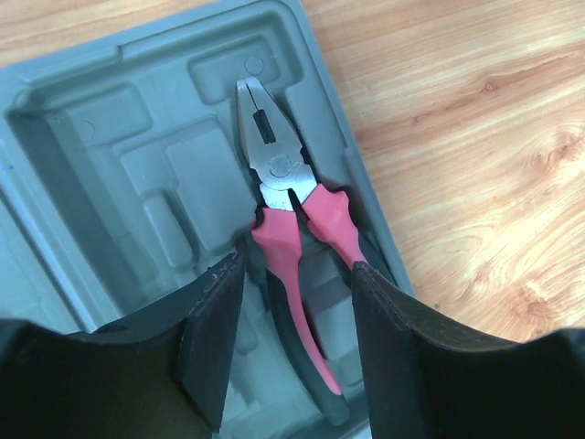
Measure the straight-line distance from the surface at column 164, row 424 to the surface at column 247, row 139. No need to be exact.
4 inches
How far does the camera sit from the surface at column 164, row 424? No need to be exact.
3 inches
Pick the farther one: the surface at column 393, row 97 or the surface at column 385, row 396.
the surface at column 393, row 97
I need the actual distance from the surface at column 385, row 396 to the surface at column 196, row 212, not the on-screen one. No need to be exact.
4 inches
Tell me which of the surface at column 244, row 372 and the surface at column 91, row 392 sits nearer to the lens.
the surface at column 91, row 392
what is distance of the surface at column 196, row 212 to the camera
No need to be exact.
6 inches
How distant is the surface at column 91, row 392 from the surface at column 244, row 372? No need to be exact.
5 inches
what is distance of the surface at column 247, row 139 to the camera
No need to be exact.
6 inches
